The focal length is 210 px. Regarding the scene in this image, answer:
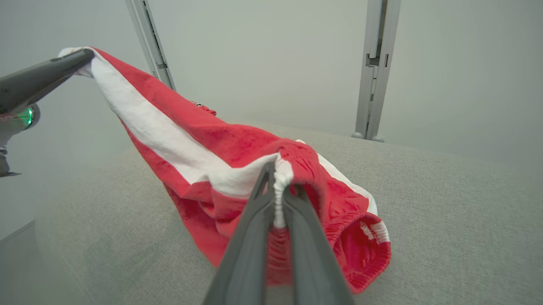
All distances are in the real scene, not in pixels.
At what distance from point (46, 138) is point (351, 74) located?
1.12 meters

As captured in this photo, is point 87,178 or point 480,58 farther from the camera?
point 480,58

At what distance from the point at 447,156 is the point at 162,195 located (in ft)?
1.74

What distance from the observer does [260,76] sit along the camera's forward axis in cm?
84.3

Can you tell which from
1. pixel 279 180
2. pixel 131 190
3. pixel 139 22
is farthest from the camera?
pixel 139 22

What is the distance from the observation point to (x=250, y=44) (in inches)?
31.29

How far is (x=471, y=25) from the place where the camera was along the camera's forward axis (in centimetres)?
47.4

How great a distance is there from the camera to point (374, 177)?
0.33m

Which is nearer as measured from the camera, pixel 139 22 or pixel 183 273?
pixel 183 273

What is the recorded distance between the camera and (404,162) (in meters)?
0.37

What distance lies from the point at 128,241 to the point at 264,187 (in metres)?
0.31

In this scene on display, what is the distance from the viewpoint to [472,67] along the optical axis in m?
0.51

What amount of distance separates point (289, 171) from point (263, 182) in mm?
13

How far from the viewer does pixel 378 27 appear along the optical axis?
1.891ft

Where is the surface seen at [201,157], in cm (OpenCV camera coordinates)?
(-6.0, 0.6, 18.0)

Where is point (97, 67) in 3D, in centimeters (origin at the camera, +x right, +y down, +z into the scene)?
(-15.9, -7.7, 18.6)

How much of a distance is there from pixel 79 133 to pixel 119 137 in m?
0.16

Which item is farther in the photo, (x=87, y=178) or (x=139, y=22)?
(x=139, y=22)

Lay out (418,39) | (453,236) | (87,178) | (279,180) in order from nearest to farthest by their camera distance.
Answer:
(279,180), (453,236), (87,178), (418,39)

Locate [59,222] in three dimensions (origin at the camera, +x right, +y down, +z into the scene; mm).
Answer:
(-380, 128, 358)

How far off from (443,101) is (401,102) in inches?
4.15

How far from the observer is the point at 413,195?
0.960ft

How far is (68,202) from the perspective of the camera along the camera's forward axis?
1.294 feet
